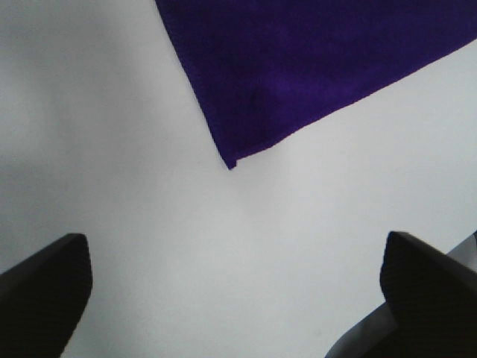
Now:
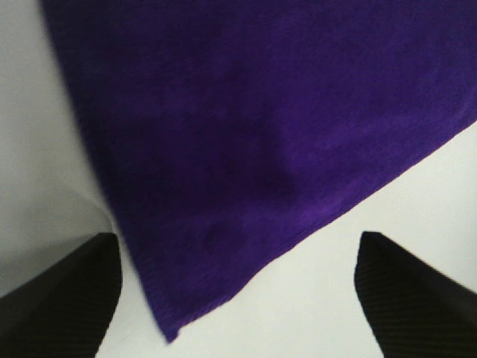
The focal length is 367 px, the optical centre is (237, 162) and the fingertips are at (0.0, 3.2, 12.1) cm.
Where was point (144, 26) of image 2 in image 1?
out of view
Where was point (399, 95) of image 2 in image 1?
out of view
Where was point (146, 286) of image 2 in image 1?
[211, 127]
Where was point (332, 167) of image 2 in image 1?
[350, 56]
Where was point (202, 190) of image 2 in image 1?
[245, 62]
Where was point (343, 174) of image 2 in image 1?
[360, 63]
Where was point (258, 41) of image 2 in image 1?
out of view
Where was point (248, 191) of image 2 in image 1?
[280, 66]
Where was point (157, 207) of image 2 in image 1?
[214, 71]
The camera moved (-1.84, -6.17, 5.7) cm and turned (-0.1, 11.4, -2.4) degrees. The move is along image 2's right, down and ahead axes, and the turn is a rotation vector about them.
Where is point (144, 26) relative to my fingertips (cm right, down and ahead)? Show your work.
Same point in image 1: out of view, so can't triangulate
Estimated depth: about 10.9 cm
Right of the camera = (x - centre x) * depth / focal length = (144 - 237) * 10.9 / 367 = -2.8 cm
Down from the camera = (y - centre y) * depth / focal length = (26 - 162) * 10.9 / 367 = -4.0 cm
Offset = (right, down, depth) - fingertips = (-2.8, -4.0, 10.9) - (0.0, 3.2, 12.1) = (-2.8, -7.2, -1.2) cm
Is that point where the fingertips would close? no
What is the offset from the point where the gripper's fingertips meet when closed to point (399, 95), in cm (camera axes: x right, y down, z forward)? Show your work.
Same point in image 1: out of view, so can't triangulate
Estimated depth: about 18.1 cm
Right of the camera = (x - centre x) * depth / focal length = (399 - 237) * 18.1 / 367 = 8.0 cm
Down from the camera = (y - centre y) * depth / focal length = (95 - 162) * 18.1 / 367 = -3.3 cm
Offset = (right, down, depth) - fingertips = (8.0, -3.3, 18.1) - (0.0, 3.2, 12.1) = (8.0, -6.5, 6.0) cm
Is that point where the fingertips would close? no
